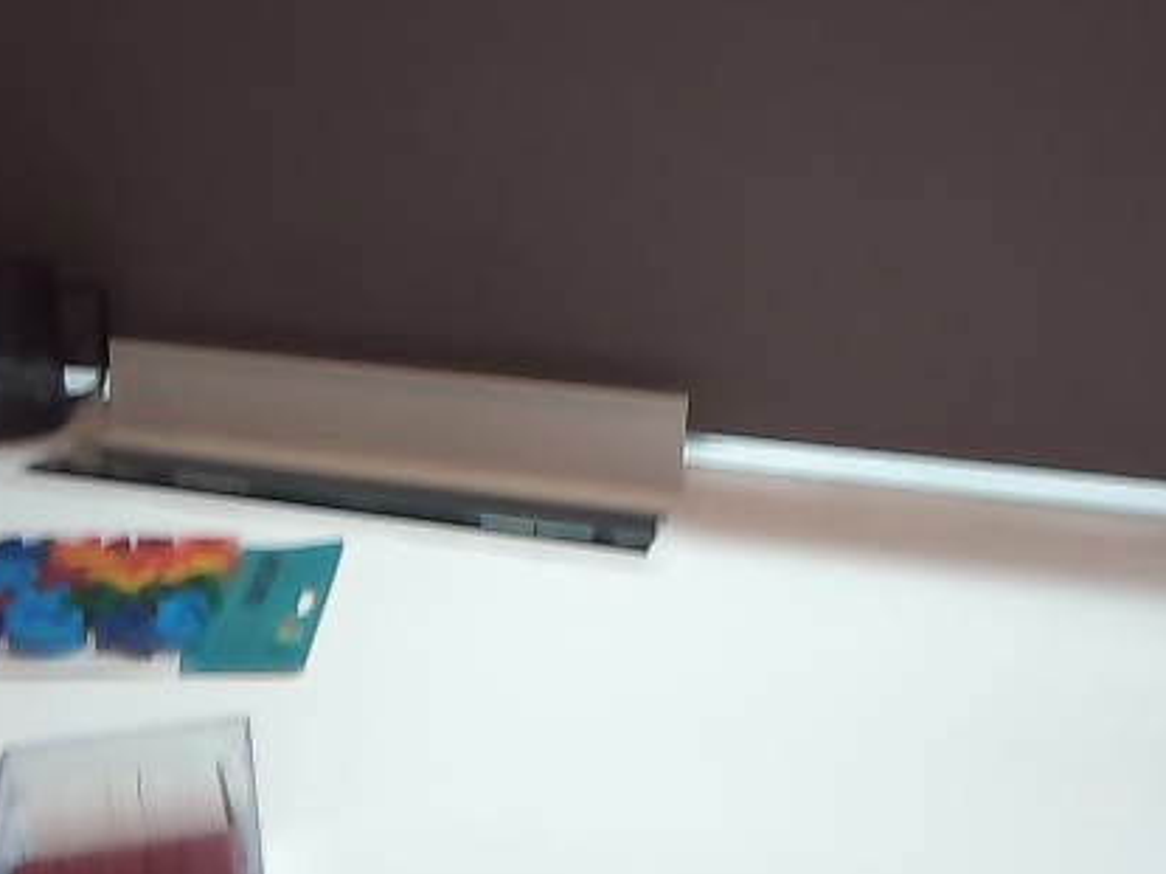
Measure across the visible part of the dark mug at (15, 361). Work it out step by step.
Actual span ≈ 10.7 cm
Opposite edges: (15, 262), (15, 437)
Span in the image = 437 − 262 = 175 px
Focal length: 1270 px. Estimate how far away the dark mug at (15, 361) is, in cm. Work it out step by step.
Distance = focal length × actual span ÷ span in the image = 1270 × 10.7 ÷ 175 = 77.7 cm
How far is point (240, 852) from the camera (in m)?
0.354
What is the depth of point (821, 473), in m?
0.750
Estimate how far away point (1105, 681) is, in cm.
52.7
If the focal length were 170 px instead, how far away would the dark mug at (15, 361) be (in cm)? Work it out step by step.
Distance = focal length × actual span ÷ span in the image = 170 × 10.7 ÷ 175 = 10.4 cm
